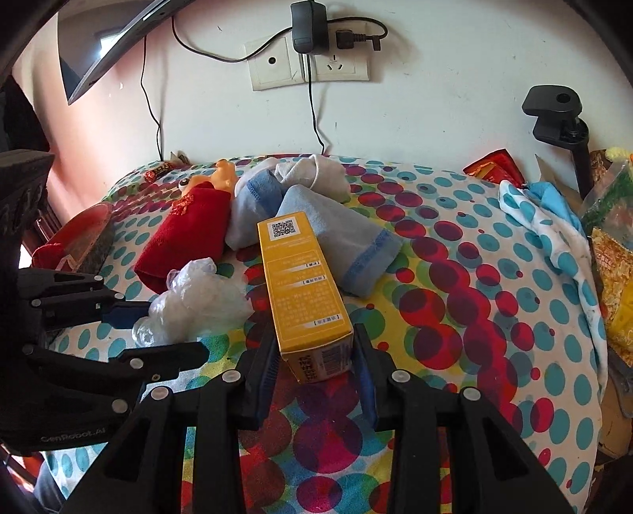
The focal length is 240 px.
Moving the polka-dot cloth at column 471, row 304 so it sits at the long yellow box at column 313, row 325: farther from the camera, or closer to the camera?
closer

Answer right or left: where is the polka-dot cloth at column 471, row 304 relative to the long yellow box at column 313, row 325 in the photo?
right

Hey, quick question: would the long yellow box at column 313, row 325 be too wide for the gripper if the fingers open to 2.5 inches?
no

